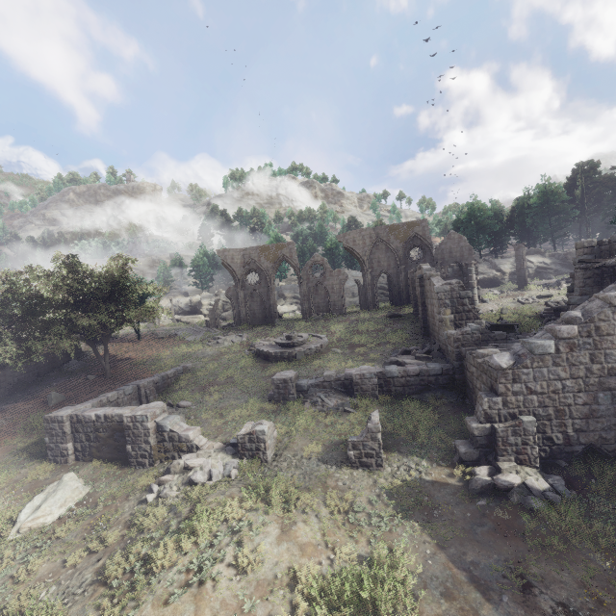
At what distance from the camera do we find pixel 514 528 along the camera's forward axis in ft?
29.6

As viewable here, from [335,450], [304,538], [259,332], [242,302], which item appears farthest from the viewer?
[242,302]

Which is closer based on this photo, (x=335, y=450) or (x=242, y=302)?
(x=335, y=450)

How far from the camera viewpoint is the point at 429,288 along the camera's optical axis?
2252cm

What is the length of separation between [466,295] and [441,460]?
37.3 feet

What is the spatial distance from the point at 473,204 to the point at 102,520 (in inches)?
2296

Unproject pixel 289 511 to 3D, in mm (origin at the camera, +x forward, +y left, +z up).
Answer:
(9945, 606, -6573)

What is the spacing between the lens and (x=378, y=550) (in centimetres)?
894

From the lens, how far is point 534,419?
35.2 feet

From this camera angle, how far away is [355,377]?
16812 millimetres

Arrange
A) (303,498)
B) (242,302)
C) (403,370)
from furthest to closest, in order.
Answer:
(242,302), (403,370), (303,498)

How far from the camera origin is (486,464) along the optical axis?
11.3 m

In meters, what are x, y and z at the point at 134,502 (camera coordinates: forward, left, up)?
(11.79, 6.65, -7.46)

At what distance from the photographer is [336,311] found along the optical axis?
37.7 meters

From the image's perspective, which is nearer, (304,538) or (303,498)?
(304,538)

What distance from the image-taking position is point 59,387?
2425 centimetres

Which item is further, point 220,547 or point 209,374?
point 209,374

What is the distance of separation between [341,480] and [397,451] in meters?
2.76

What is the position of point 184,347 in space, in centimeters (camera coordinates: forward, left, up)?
(3047, 1224, -395)

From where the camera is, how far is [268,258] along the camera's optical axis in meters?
38.0

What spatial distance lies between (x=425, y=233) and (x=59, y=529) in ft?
121

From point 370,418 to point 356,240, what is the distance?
27648mm

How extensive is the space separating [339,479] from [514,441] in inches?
252
